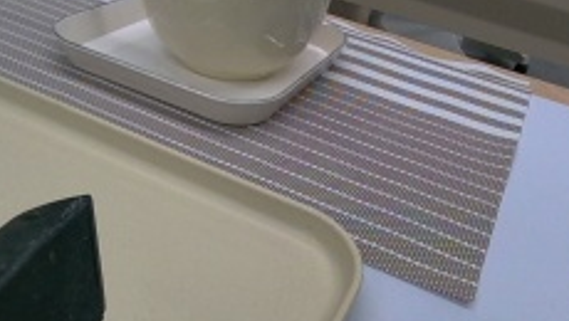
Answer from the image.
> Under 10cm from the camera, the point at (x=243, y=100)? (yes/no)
No.
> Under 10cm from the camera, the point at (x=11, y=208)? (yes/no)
No.
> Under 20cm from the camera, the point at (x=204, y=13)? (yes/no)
No.
